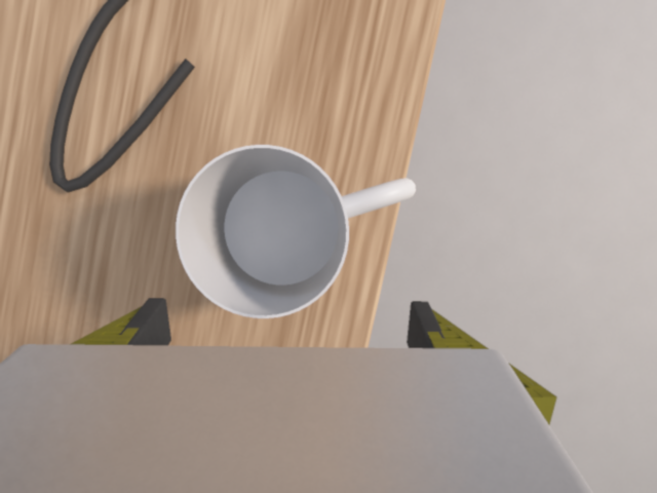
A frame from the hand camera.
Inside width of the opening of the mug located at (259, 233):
6.9 centimeters
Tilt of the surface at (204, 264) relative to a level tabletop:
89 degrees
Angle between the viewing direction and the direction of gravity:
4 degrees
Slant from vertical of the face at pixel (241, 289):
2 degrees
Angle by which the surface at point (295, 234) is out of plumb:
90 degrees
